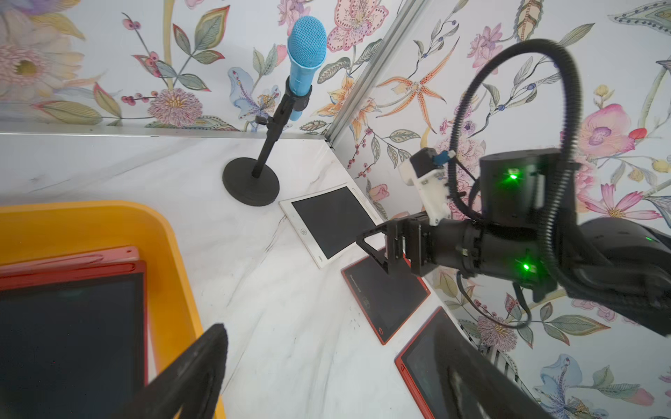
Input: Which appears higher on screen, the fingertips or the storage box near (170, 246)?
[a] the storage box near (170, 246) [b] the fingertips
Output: a
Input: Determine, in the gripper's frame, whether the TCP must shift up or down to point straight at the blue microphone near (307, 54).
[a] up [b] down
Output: a
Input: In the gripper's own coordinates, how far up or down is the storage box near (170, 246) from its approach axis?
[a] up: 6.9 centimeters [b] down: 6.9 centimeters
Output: b
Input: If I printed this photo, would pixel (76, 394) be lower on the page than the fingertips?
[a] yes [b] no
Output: a
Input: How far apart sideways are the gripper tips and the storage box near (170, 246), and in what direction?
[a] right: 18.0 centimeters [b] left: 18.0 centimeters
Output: b
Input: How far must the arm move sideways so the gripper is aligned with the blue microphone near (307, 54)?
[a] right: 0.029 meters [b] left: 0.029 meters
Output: b
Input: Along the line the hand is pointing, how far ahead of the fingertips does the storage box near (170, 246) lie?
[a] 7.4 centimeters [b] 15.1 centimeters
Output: b
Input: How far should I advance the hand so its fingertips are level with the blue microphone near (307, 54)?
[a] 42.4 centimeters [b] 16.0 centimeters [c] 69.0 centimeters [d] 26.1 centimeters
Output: d
